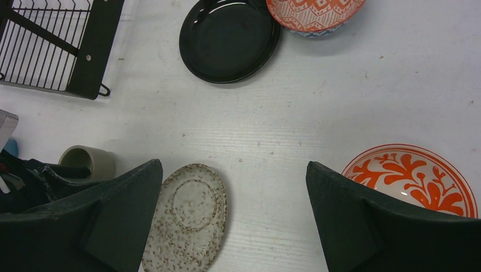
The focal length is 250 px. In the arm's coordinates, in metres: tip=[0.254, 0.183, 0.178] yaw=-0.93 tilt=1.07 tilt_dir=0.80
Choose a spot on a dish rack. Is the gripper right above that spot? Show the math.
Dish rack: pixel (60, 43)
Going straight down, the gripper lands at: (275, 172)
Gap right in the picture: about -0.264 m
Gap up in the picture: about 0.167 m
Picture right, in the arm's axes = (cos(yaw), sin(yaw)) = (cos(-0.93), sin(-0.93)) = (0.598, -0.802)
Picture up, in the arm's axes = (-sin(yaw), cos(yaw)) = (0.802, 0.598)
Move = gap right * picture right + gap up * picture up = -0.264 * (0.598, -0.802) + 0.167 * (0.802, 0.598) = (-0.024, 0.312) m
Target = tip + move = (0.254, 0.183) + (-0.024, 0.312) = (0.230, 0.495) m
Length of the move = sqrt((-0.024)^2 + 0.312^2) = 0.313 m
Lined up (within 0.02 m)? 0.313 >= 0.02, so no
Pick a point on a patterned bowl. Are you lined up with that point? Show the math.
Patterned bowl: pixel (400, 169)
Going straight down, the gripper lands at: (275, 172)
Gap right in the picture: about 0.136 m
Gap up in the picture: about 0.001 m
Picture right, in the arm's axes = (cos(yaw), sin(yaw)) = (cos(-0.93), sin(-0.93)) = (0.598, -0.802)
Picture up, in the arm's axes = (-sin(yaw), cos(yaw)) = (0.802, 0.598)
Move = gap right * picture right + gap up * picture up = 0.136 * (0.598, -0.802) + 0.001 * (0.802, 0.598) = (0.082, -0.108) m
Target = tip + move = (0.254, 0.183) + (0.082, -0.108) = (0.336, 0.075) m
Length of the move = sqrt(0.082^2 + (-0.108)^2) = 0.136 m
Lined up (within 0.02 m)? 0.136 >= 0.02, so no
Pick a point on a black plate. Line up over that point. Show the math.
Black plate: pixel (231, 28)
Going straight down, the gripper lands at: (275, 172)
Gap right in the picture: about -0.058 m
Gap up in the picture: about 0.209 m
Picture right, in the arm's axes = (cos(yaw), sin(yaw)) = (cos(-0.93), sin(-0.93)) = (0.598, -0.802)
Picture up, in the arm's axes = (-sin(yaw), cos(yaw)) = (0.802, 0.598)
Move = gap right * picture right + gap up * picture up = -0.058 * (0.598, -0.802) + 0.209 * (0.802, 0.598) = (0.133, 0.171) m
Target = tip + move = (0.254, 0.183) + (0.133, 0.171) = (0.387, 0.354) m
Length of the move = sqrt(0.133^2 + 0.171^2) = 0.217 m
Lined up before the move (within 0.02 m)? 0.217 >= 0.02, so no
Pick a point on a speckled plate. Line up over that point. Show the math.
Speckled plate: pixel (188, 228)
Going straight down, the gripper lands at: (275, 172)
Gap right in the picture: about -0.118 m
Gap up in the picture: about -0.074 m
Picture right, in the arm's axes = (cos(yaw), sin(yaw)) = (cos(-0.93), sin(-0.93)) = (0.598, -0.802)
Picture up, in the arm's axes = (-sin(yaw), cos(yaw)) = (0.802, 0.598)
Move = gap right * picture right + gap up * picture up = -0.118 * (0.598, -0.802) + (-0.074) * (0.802, 0.598) = (-0.130, 0.050) m
Target = tip + move = (0.254, 0.183) + (-0.130, 0.050) = (0.124, 0.233) m
Length of the move = sqrt((-0.130)^2 + 0.050^2) = 0.139 m
Lined up before the move (within 0.02 m)? 0.139 >= 0.02, so no
